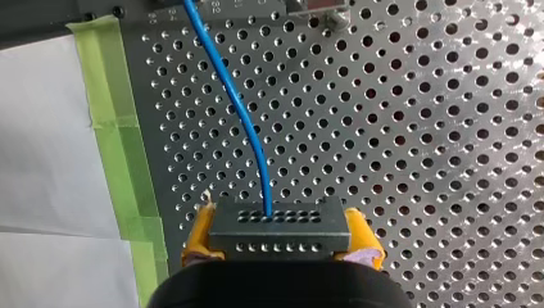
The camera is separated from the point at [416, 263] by 33.9 centimetres.
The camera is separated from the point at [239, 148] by 35.0 centimetres.
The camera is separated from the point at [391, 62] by 30.3 centimetres.
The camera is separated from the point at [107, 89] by 36.8 centimetres.
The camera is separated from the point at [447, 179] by 31.2 centimetres.
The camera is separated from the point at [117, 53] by 35.6 centimetres.
